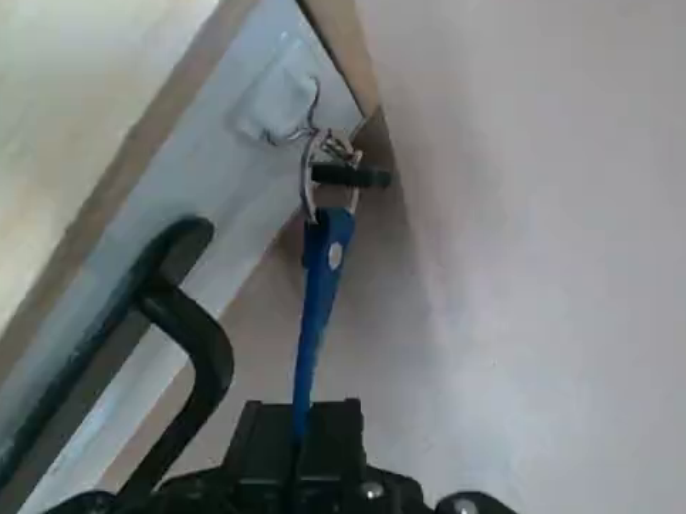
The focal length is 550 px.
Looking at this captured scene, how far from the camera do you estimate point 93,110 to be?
0.088 m

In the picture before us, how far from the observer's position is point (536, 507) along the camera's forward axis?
295 millimetres

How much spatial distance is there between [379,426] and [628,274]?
0.496ft

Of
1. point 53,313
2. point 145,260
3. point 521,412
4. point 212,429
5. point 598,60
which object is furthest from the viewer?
point 212,429

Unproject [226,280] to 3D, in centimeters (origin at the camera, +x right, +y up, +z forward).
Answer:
(-5.1, -1.0, 24.2)

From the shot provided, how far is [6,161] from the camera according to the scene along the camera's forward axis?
9.0 cm

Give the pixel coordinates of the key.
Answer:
[323, 276]

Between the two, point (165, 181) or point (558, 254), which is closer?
point (165, 181)

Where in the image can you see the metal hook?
(314, 105)

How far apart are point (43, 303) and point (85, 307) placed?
0.020m

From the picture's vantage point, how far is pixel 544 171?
27.6 cm

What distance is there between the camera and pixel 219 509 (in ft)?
0.319

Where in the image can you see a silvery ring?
(307,182)

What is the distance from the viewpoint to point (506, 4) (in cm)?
27.0

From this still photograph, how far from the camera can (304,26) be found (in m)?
0.119

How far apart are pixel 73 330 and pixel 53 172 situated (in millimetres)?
45

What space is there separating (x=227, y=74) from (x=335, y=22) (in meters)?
0.042

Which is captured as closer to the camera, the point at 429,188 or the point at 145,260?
the point at 145,260

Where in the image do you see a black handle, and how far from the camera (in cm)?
(213, 351), 13.6 cm

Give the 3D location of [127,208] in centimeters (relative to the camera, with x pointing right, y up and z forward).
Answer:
(-4.2, 0.9, 10.5)

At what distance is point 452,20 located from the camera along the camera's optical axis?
274 mm
